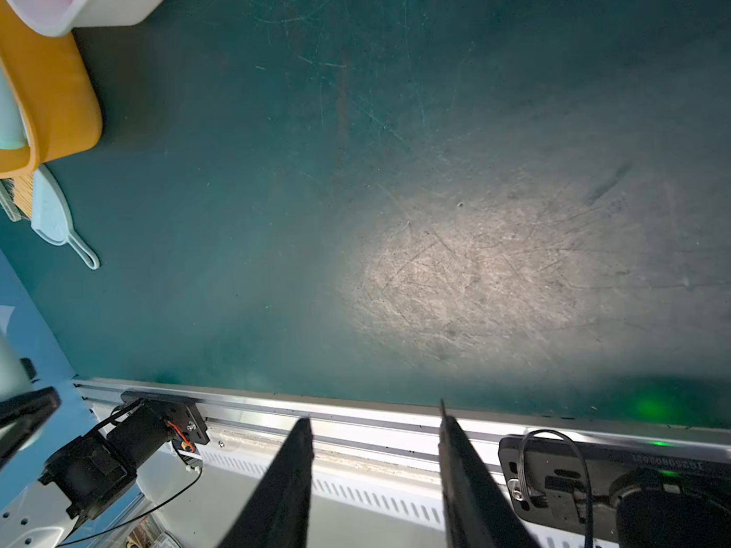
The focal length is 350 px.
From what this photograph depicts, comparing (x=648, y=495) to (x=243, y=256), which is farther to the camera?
(x=243, y=256)

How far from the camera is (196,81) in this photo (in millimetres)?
261

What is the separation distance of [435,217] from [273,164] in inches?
5.03

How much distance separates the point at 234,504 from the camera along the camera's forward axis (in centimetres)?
56.2

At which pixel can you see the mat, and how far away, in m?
(463, 167), 0.199 m

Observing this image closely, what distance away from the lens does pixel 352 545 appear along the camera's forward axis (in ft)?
1.440

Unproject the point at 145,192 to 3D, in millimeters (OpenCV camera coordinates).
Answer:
(-222, -77, 350)

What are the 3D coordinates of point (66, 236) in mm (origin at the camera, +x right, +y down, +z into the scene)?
(-390, -48, 457)

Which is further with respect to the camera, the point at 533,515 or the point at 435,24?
the point at 533,515

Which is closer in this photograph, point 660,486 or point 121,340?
point 660,486

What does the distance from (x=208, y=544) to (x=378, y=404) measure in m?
0.615

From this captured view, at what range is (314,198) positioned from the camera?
0.839ft

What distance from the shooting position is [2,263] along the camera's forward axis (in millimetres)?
611

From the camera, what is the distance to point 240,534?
6.4 centimetres

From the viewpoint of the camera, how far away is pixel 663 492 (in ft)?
0.715

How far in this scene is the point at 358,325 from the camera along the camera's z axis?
28.9 centimetres

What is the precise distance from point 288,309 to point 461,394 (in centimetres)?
16.0

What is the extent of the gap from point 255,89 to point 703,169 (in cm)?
25.6
